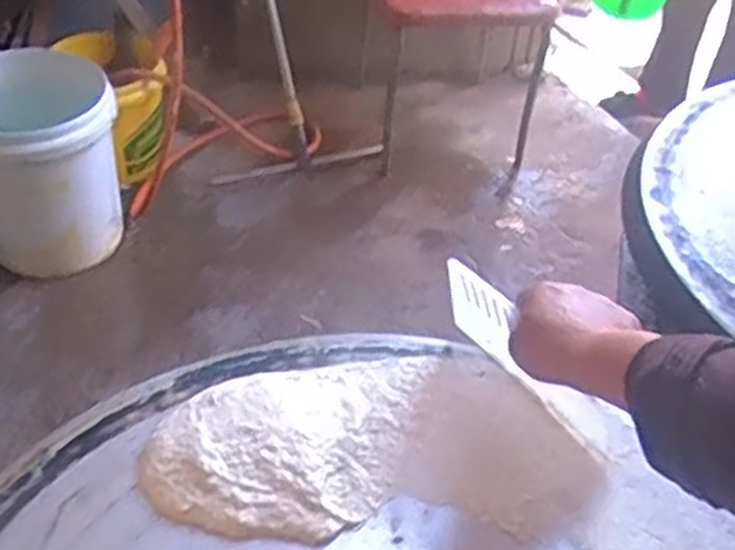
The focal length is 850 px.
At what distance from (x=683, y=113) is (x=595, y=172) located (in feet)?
4.46

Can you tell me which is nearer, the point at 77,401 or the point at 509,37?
the point at 77,401

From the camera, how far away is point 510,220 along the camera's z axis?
2.16m

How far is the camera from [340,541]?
57.7 centimetres

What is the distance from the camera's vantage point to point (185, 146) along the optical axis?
2093 mm

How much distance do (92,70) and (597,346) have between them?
1613mm

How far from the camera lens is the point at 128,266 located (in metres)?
1.99

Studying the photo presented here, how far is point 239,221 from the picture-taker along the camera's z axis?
7.073 feet

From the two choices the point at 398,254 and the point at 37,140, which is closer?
the point at 37,140

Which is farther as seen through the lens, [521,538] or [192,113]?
[192,113]

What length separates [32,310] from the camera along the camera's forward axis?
1731mm

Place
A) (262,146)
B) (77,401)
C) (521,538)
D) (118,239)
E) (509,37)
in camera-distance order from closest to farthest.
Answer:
(521,538) → (77,401) → (118,239) → (262,146) → (509,37)

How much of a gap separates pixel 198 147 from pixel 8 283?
0.55 m

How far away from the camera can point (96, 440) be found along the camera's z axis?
64.2cm

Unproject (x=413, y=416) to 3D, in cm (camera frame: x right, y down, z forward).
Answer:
(3.6, 11.0, 66.7)

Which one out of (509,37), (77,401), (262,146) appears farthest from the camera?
(509,37)

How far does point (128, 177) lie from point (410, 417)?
154.6cm

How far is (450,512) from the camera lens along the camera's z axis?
602 mm

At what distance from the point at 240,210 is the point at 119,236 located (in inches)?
12.89

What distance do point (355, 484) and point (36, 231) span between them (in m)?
1.32

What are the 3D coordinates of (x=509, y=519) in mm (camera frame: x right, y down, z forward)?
(99, 171, 599)

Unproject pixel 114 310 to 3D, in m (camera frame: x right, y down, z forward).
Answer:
(-0.533, 0.075, 1.813)

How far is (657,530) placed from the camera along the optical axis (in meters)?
0.60
